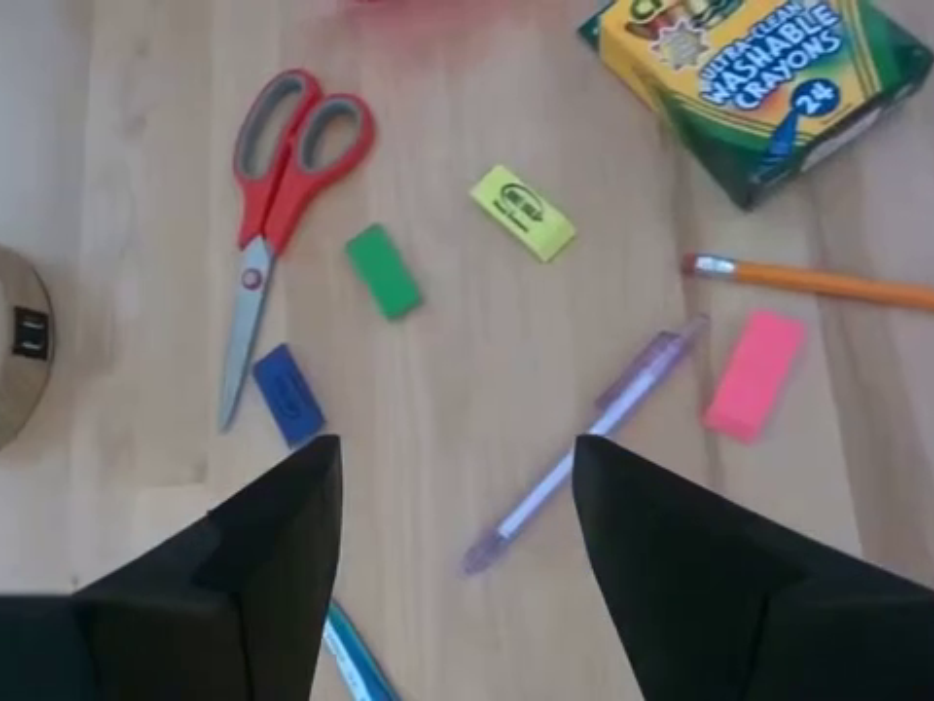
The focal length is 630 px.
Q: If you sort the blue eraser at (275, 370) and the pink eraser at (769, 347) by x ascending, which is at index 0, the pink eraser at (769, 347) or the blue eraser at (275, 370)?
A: The blue eraser.
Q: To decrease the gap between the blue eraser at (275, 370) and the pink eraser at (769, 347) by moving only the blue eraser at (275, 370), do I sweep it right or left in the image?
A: Right.
